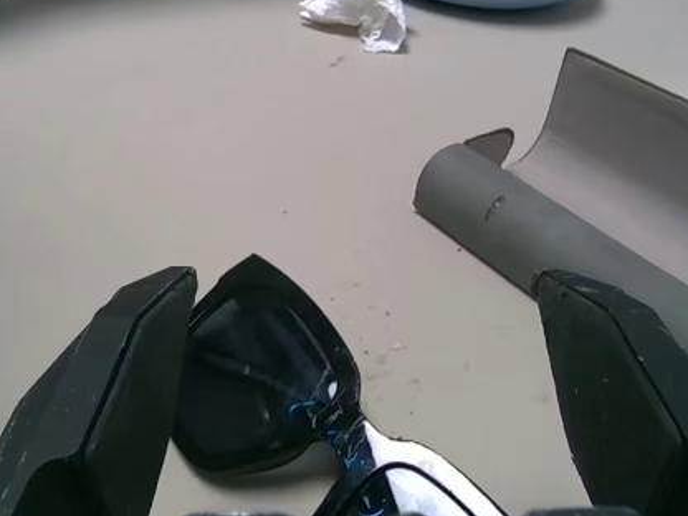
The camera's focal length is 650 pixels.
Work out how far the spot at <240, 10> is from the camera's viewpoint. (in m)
0.397

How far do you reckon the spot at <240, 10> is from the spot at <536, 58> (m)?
0.183

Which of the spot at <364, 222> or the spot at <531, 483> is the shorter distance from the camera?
spot at <531, 483>

